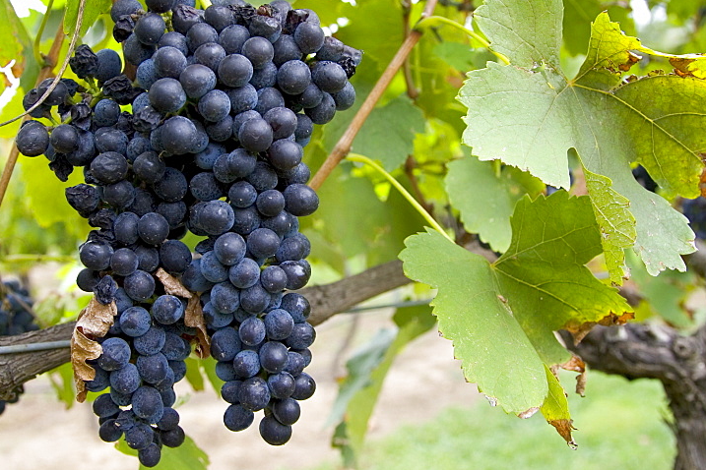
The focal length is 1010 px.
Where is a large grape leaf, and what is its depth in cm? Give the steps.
Pixel: (604, 121)
Endpoints: (477, 15), (704, 186)
Apparent span = √((704 − 477)² + (186 − 15)²) = 284 px
Real span ≈ 14.0 cm
Distance = focal length × real span / apparent span = 1010 × 14.0 / 284 = 49.8 cm
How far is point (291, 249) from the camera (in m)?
0.454
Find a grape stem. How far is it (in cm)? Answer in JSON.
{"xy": [382, 82], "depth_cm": 57.9}
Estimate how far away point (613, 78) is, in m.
0.511
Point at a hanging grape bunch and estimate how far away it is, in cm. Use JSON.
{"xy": [198, 187], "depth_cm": 44.2}
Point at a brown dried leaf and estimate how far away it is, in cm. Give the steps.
Pixel: (89, 342)
Endpoints: (76, 399), (99, 302)
Apparent span = √((99 − 76)² + (399 − 302)²) = 100 px
Real span ≈ 4.3 cm
Distance = focal length × real span / apparent span = 1010 × 4.3 / 100 = 43.4 cm
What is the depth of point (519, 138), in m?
0.473
